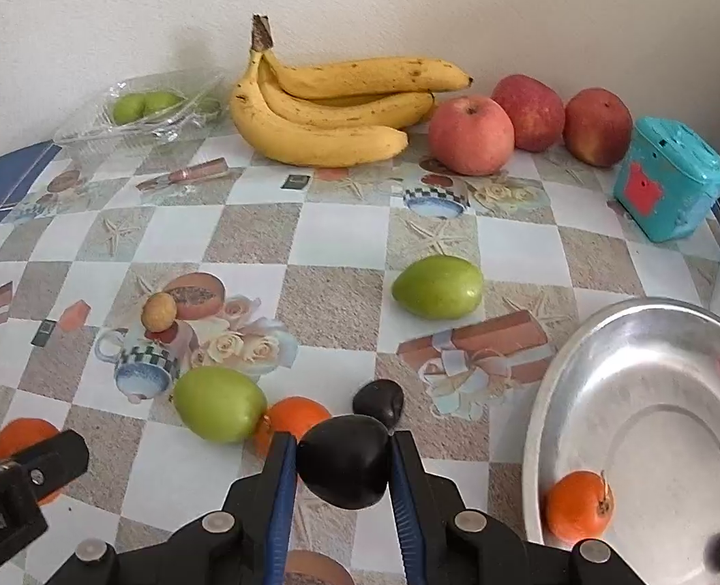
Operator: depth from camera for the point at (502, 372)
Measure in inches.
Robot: 9.1 in
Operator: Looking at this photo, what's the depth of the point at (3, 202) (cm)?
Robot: 39.4 cm
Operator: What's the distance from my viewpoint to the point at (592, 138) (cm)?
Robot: 33.2 cm
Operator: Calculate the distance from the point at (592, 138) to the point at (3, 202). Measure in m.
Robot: 0.684 m
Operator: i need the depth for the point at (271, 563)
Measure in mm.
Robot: 68 mm
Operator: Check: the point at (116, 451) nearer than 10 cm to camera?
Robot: no
